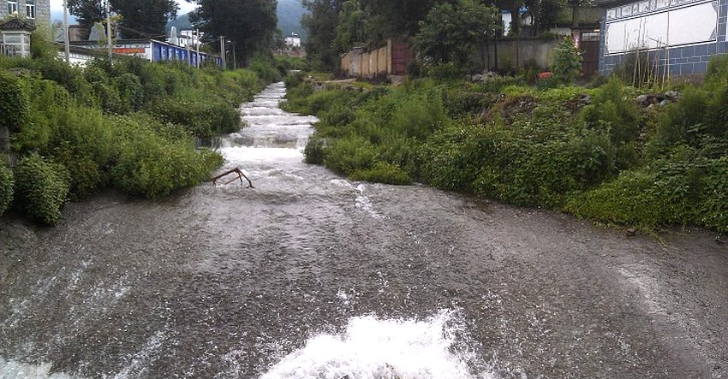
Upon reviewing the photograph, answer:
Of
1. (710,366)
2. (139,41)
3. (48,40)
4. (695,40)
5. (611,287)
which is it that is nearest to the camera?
(710,366)

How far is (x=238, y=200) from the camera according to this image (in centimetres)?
1145

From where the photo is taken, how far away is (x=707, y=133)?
10.9 meters

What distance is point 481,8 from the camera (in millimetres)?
22047

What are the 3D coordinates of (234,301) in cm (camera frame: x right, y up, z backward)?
(-158, -136, -750)

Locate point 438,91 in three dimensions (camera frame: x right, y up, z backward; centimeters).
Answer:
(219, 285, -1805)

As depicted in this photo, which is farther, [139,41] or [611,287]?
[139,41]

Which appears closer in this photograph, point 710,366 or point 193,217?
point 710,366

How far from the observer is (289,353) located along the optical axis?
6.58m

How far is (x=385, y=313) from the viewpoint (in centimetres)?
734

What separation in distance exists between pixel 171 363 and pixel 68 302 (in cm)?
194

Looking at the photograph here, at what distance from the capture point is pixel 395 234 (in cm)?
970

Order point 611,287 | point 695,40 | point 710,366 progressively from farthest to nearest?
point 695,40 → point 611,287 → point 710,366

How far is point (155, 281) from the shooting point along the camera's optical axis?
7.95 m

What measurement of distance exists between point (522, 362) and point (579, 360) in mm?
605

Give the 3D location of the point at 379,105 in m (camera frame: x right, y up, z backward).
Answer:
(0.52, 2.76, -20.34)

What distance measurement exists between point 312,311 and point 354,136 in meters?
9.09

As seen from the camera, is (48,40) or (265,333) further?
(48,40)

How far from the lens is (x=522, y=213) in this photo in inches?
430

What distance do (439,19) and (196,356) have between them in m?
18.5

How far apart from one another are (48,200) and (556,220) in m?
8.24

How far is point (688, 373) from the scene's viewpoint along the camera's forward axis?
20.7 feet

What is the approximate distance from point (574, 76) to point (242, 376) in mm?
13951
